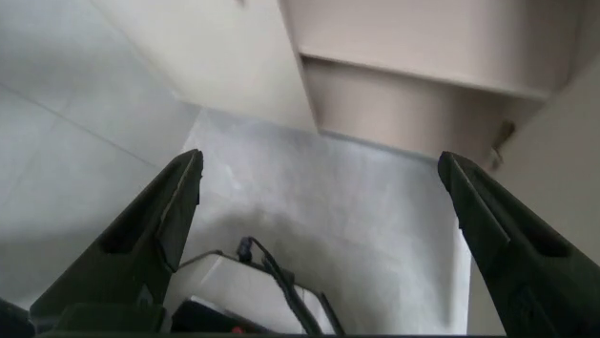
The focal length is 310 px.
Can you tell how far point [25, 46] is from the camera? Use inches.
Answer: Around 20.9 inches.
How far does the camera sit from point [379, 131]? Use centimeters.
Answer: Roughly 79.0 centimeters from the viewpoint.
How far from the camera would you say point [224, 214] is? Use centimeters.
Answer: Close to 91.0 centimeters.
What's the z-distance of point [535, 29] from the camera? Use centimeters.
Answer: It's roughly 49.1 centimeters from the lens.
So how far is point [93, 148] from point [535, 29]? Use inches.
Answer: Approximately 34.5 inches.
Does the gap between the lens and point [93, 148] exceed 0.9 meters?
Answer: no
